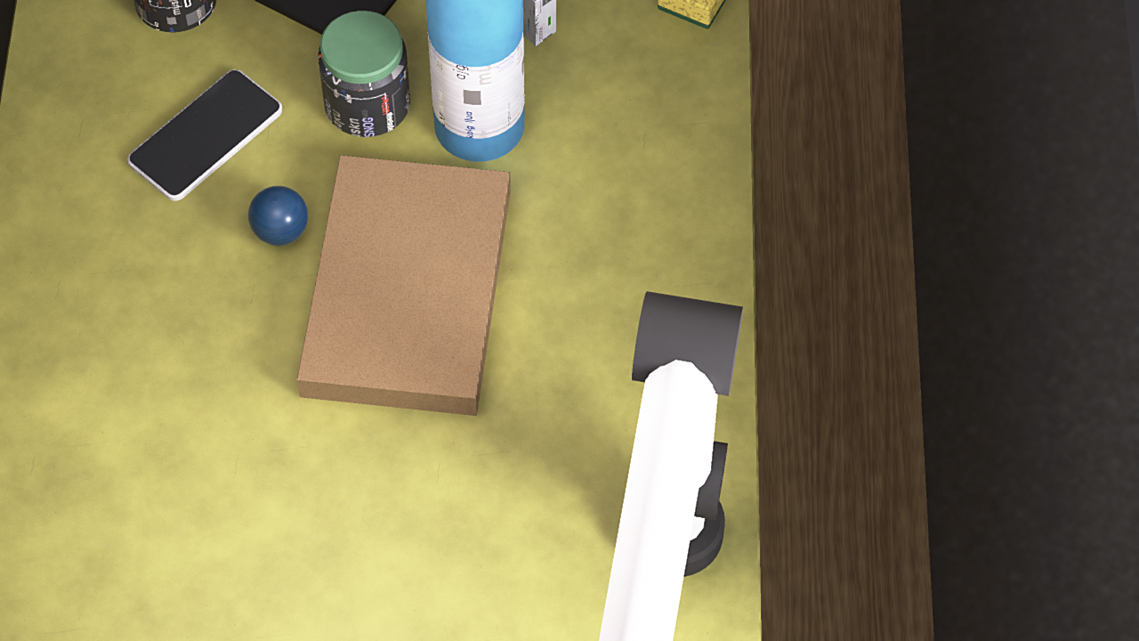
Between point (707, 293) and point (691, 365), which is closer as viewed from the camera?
point (691, 365)

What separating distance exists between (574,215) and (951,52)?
2.496 feet

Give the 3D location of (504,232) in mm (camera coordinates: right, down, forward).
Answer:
(-62, -83, 2428)

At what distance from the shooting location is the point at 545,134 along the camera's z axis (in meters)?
2.487

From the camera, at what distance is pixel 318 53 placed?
7.981 feet

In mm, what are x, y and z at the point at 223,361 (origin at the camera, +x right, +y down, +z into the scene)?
(-318, 37, 2359)

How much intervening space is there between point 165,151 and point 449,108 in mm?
284

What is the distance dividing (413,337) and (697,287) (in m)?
0.275

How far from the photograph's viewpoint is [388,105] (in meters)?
2.445

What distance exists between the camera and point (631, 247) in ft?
7.952

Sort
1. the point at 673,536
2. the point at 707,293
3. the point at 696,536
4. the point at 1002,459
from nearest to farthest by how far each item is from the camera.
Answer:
1. the point at 673,536
2. the point at 696,536
3. the point at 707,293
4. the point at 1002,459

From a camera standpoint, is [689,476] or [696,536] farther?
[696,536]

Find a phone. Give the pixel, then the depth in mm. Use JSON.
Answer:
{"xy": [205, 134], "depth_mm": 2475}

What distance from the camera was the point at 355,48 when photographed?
7.912 feet

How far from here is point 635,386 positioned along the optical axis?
2.348 meters

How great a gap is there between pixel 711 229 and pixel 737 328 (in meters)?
0.607

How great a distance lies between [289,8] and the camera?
2547 millimetres

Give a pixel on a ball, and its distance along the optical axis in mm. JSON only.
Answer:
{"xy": [278, 215], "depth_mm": 2377}

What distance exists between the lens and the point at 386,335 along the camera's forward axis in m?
2.334
